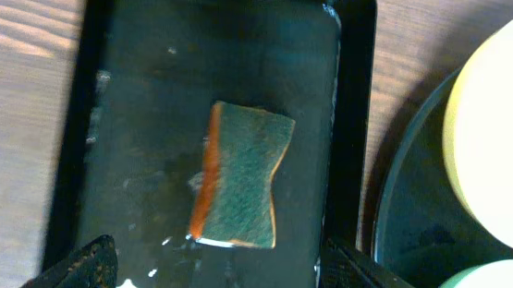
end effector to the round tray at column 432, row 242 axial: 10.4 cm.
L/R of the round tray at column 432, row 242 w.r.t. gripper: Right.
